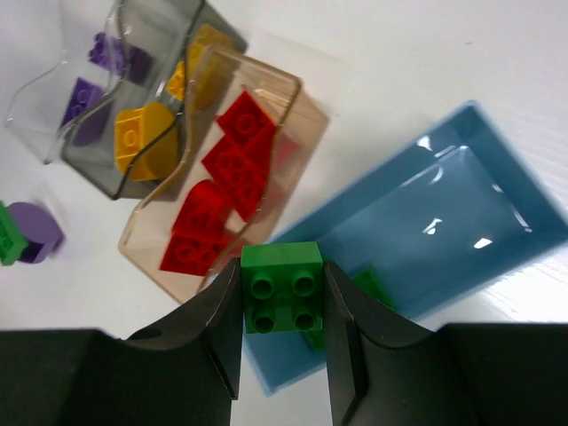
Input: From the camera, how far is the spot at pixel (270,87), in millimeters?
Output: 260 mm
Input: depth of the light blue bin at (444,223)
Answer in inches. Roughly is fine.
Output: 9 in
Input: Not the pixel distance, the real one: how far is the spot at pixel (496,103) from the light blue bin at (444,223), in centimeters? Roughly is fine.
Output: 8 cm
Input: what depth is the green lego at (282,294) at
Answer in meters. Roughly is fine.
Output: 0.13 m
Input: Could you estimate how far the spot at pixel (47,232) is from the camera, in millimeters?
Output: 366 mm
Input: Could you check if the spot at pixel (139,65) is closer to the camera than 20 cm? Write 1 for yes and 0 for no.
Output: 0
